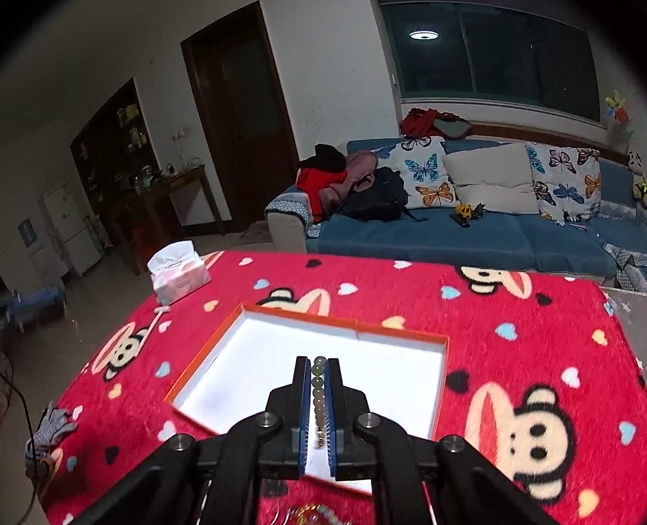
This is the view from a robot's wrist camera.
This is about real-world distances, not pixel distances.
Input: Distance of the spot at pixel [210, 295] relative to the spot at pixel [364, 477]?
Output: Roughly 51 cm.
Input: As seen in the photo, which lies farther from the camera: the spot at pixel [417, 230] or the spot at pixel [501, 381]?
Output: Looks like the spot at pixel [417, 230].
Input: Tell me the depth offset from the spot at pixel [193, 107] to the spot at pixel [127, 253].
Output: Approximately 60 cm.
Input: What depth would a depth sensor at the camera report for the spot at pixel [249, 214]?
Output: Roughly 271 cm.
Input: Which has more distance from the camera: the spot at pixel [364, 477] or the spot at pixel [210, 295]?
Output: The spot at pixel [210, 295] is further.
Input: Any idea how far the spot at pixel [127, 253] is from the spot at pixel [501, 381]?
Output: Roughly 352 cm.
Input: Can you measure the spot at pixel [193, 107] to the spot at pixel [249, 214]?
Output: Somewhere around 125 cm.
